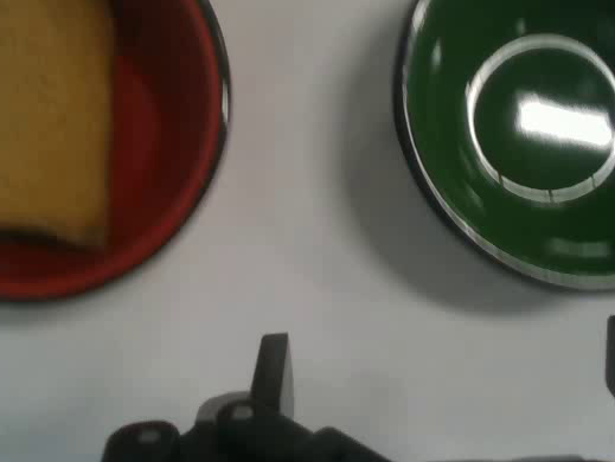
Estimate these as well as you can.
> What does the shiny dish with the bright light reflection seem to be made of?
It seems to be made of enamel-coated metal, or something with a similarly glossy finish.
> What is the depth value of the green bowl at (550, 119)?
32.5 centimeters
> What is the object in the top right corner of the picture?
It is a glossy green bowl with a dark rim.
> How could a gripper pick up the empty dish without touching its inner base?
It could pinch the dish by its rim, with one finger inside the edge and one outside.
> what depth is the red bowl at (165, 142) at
31.5 centimeters
